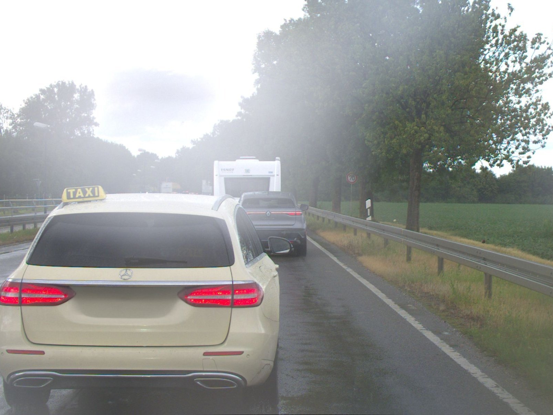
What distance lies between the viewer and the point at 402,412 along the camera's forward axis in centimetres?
815

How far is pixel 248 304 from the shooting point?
7.11m

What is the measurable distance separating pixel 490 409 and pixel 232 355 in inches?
88.2

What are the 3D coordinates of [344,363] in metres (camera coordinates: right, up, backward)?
(0.60, -1.36, -10.43)

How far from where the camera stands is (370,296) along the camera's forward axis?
662 inches

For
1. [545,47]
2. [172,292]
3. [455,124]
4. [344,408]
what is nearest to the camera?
[172,292]

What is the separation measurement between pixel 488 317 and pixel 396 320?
106 centimetres

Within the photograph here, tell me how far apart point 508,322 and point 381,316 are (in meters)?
1.79

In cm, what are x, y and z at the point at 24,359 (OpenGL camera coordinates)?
(-148, -88, -694)

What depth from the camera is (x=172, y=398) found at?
22.7 feet

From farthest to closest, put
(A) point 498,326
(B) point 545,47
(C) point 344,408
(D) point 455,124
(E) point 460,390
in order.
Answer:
(D) point 455,124
(B) point 545,47
(A) point 498,326
(E) point 460,390
(C) point 344,408

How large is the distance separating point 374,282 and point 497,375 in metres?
9.63

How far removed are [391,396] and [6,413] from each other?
3049 millimetres

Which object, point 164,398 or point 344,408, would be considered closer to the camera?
point 164,398

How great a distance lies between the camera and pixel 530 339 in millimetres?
11535

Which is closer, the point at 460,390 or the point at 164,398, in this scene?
the point at 164,398

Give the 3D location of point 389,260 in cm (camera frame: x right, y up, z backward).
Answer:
(229, -108, -2411)

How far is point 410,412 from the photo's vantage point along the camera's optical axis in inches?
322

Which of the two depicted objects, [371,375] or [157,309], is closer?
[157,309]

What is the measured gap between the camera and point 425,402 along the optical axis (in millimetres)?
8589

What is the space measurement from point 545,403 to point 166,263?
328 centimetres

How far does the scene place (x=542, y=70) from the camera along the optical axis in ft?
141

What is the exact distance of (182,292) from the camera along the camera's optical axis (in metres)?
7.01
